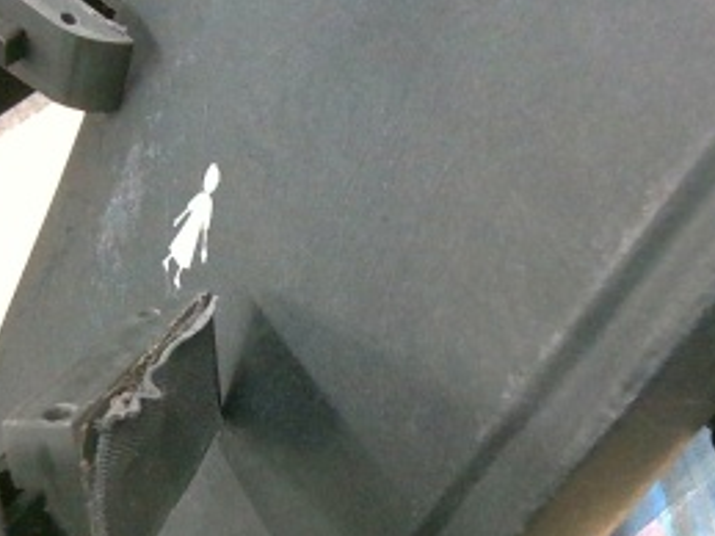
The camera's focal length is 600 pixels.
- range to the spot at (396, 471): 70 mm.
- range to the spot at (136, 20): 144 mm.
- the spot at (48, 6) observed depth: 123 mm.
- farther from camera (the spot at (175, 23) vs the spot at (448, 319)): The spot at (175, 23).
- the spot at (470, 131) depth from viewpoint: 69 mm.
- camera depth of the spot at (144, 117): 130 mm.
- line length the spot at (470, 131) to the spot at (175, 23): 85 mm.
